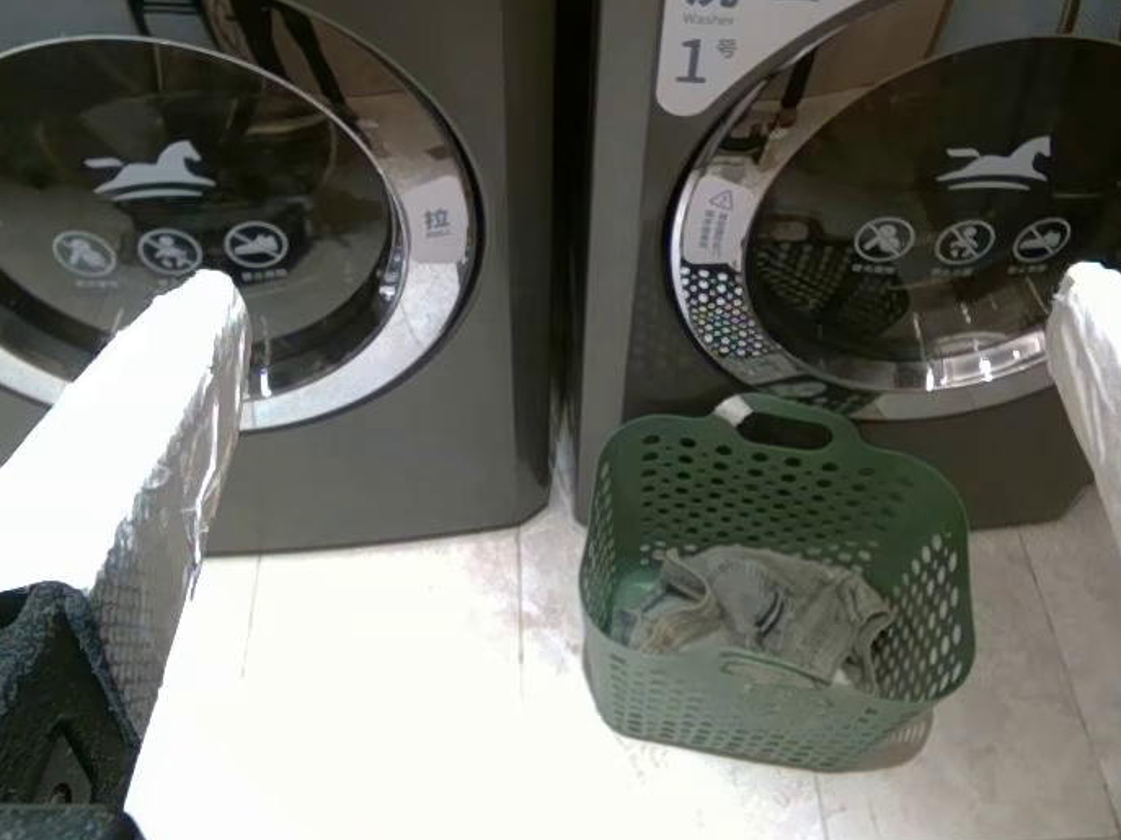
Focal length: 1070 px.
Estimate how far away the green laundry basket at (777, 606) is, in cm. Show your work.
Physical span ≈ 39.3 cm
Endpoints: (753, 758), (809, 409)
Apparent span = sqrt((809 - 753)^2 + (758 - 409)^2) = 353 px
Distance = focal length * physical span / apparent span = 1070 * 39.3 / 353 = 119.1 cm
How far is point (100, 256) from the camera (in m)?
0.95
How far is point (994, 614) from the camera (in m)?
1.33
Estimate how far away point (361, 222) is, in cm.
95.6
